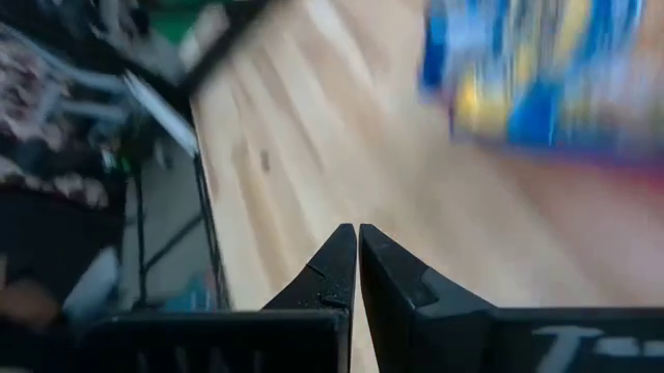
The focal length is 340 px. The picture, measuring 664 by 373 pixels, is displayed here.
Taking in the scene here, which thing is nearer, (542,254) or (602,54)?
(602,54)

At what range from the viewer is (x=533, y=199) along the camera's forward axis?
244 millimetres

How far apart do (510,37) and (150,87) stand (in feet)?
1.83

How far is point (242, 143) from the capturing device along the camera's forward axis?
49.1 cm

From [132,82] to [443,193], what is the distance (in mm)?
528

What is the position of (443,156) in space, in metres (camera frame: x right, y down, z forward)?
(0.098, -0.026, 0.296)

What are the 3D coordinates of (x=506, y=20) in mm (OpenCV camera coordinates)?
(100, -95, 191)

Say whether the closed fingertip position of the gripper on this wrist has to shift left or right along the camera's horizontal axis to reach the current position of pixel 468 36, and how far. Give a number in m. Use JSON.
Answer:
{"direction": "right", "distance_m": 0.072}

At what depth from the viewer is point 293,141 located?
0.42 metres

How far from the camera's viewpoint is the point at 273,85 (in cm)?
48.9

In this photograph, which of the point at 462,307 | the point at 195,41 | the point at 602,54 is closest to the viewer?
the point at 462,307

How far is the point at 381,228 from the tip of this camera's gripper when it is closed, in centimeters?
20.8

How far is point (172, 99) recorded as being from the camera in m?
0.60

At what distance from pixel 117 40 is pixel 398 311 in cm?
62.7

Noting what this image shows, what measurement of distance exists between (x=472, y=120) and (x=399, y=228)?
0.429 feet

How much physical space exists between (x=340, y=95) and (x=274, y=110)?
115mm

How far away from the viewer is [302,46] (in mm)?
474

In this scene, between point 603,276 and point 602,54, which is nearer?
point 602,54

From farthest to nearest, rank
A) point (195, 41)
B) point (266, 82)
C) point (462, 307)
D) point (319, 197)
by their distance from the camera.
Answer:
1. point (195, 41)
2. point (266, 82)
3. point (319, 197)
4. point (462, 307)

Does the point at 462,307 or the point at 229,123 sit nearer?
the point at 462,307

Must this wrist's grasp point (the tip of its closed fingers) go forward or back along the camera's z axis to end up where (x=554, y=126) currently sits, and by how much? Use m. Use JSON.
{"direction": "forward", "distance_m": 0.072}

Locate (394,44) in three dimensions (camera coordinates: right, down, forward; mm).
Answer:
(70, -157, 369)

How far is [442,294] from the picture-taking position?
0.206ft

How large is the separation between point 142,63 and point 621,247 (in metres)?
0.65

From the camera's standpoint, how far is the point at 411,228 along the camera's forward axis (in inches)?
11.65

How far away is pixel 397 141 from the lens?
1.080ft

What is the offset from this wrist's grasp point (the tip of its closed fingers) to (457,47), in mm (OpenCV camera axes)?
(67, -104, 98)
